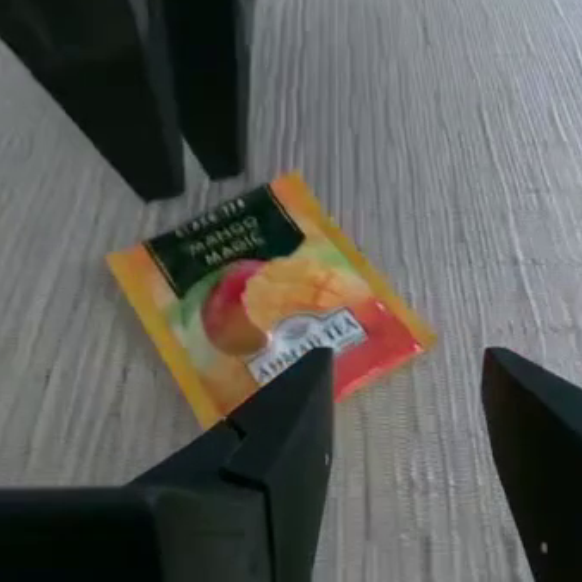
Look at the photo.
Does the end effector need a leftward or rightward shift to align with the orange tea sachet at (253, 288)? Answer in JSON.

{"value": "left"}

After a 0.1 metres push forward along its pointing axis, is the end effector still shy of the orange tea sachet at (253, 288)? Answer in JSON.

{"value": false}

